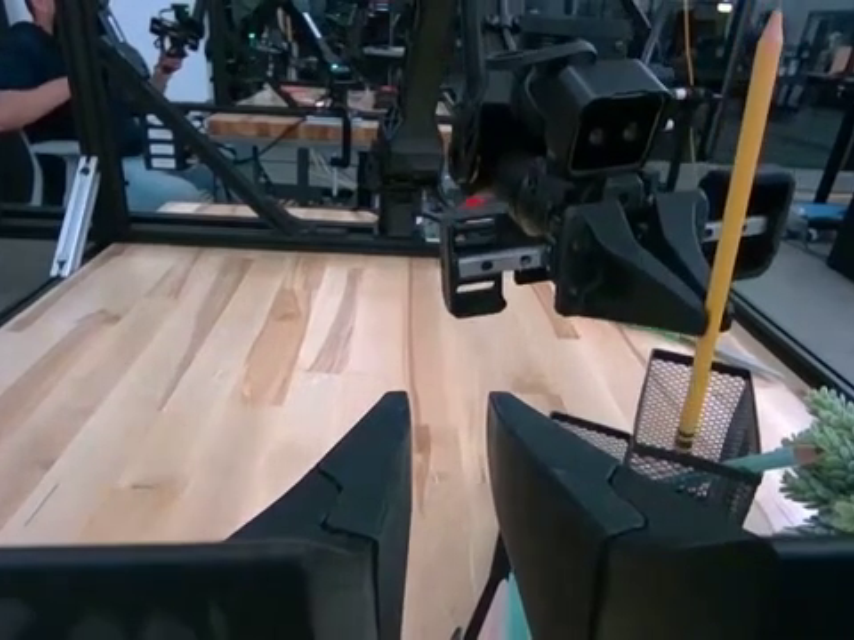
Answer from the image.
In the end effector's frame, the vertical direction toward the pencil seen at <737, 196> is up.
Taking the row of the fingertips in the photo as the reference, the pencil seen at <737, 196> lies above it.
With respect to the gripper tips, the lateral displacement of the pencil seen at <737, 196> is 107 mm right.
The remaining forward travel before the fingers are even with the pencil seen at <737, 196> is 113 mm.
